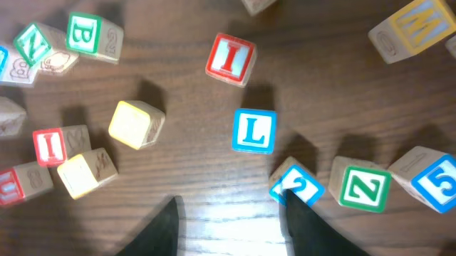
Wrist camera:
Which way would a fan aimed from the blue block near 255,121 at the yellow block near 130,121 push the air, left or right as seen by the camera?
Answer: left
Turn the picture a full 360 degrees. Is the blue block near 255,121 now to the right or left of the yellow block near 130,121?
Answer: right
